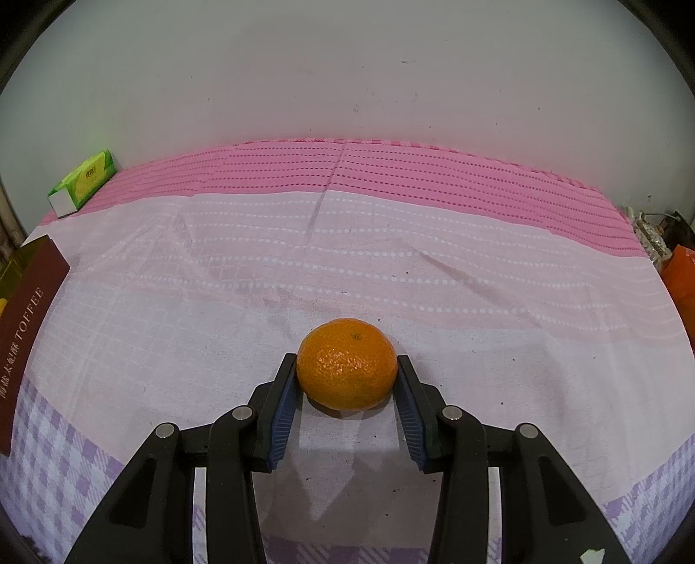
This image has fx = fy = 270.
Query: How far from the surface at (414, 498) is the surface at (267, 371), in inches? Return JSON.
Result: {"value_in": 3.5}
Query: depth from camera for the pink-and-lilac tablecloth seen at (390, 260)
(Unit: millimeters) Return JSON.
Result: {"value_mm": 167}
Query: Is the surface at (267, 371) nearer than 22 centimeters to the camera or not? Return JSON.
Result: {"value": true}
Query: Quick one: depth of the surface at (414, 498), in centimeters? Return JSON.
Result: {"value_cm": 8.4}
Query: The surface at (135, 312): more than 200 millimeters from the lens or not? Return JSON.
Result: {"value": false}
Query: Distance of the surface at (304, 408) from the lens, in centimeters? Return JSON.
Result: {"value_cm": 10.8}
